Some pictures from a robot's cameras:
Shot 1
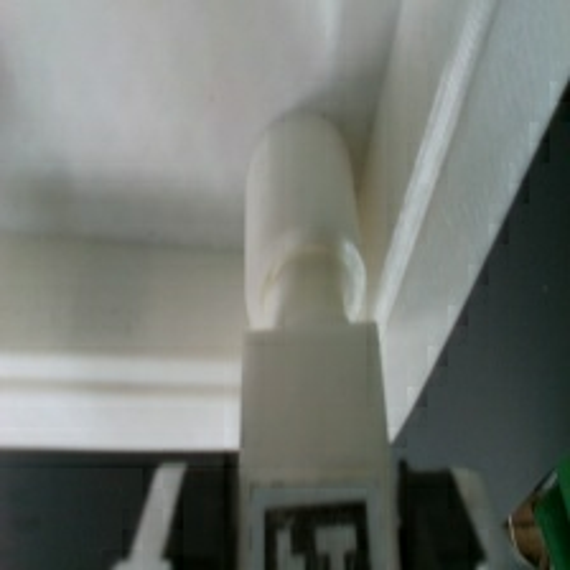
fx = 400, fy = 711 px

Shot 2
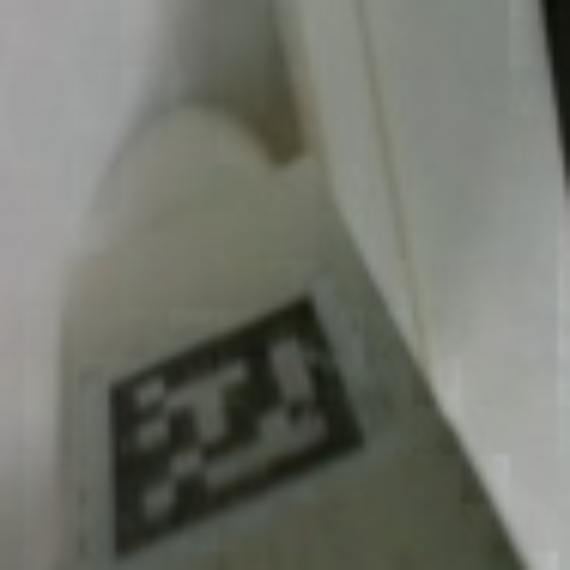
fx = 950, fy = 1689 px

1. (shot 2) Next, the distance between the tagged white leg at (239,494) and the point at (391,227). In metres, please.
0.049 m
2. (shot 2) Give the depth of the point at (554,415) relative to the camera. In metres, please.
0.126 m
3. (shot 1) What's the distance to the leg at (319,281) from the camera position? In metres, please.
0.086 m
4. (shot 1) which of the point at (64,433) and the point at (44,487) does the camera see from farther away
The point at (44,487)
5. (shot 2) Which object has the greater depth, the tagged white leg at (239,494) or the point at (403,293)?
The point at (403,293)
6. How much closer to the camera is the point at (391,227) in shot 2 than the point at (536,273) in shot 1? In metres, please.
0.045 m
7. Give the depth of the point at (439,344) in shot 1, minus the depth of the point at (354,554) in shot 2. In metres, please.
0.063 m
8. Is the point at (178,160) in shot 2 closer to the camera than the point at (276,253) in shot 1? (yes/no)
No
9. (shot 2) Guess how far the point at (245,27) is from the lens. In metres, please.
0.136 m
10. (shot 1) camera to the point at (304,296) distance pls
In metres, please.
0.083 m
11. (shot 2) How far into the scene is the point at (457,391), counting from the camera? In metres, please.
0.123 m
